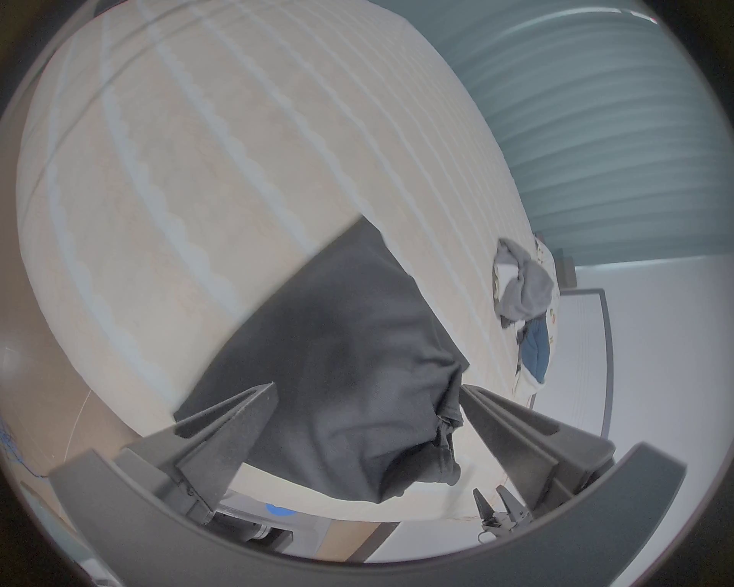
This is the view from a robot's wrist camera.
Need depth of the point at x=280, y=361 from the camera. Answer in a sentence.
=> That's 131 mm.
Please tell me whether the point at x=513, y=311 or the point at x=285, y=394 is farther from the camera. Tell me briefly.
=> The point at x=513, y=311, by depth.
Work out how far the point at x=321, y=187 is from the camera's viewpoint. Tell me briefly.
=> Roughly 172 mm.
